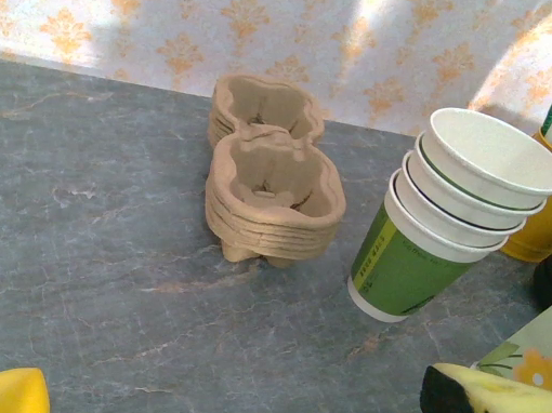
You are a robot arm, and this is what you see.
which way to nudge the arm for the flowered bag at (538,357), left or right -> right
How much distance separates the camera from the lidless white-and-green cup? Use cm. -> approx. 30.7 centimetres
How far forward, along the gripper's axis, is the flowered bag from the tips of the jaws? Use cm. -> approx. 11.1 centimetres
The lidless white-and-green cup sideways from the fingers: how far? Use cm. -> 12.4 centimetres right
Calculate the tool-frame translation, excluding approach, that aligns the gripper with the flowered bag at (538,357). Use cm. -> 16.8 centimetres right, 9.0 centimetres down
